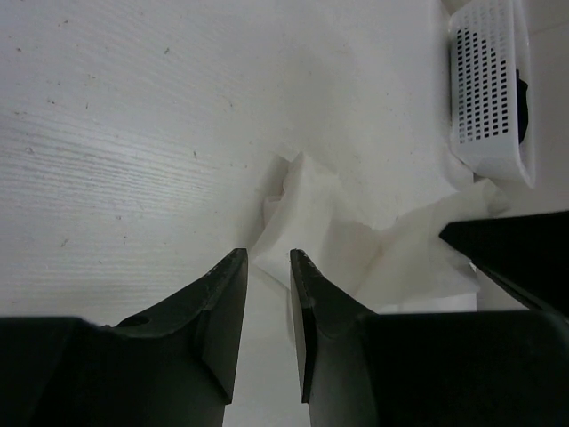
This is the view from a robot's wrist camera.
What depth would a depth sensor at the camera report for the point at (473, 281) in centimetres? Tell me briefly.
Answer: I'd say 24.4 centimeters.
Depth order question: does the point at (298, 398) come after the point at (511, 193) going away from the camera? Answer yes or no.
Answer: No.
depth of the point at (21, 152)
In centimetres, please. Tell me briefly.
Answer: Its depth is about 15.6 centimeters.
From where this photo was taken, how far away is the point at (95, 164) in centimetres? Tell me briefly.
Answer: 17.9 centimeters, roughly.
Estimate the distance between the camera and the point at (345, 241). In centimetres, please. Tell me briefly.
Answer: I'd estimate 32.2 centimeters.
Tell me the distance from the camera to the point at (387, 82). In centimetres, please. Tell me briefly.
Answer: 43.6 centimeters.
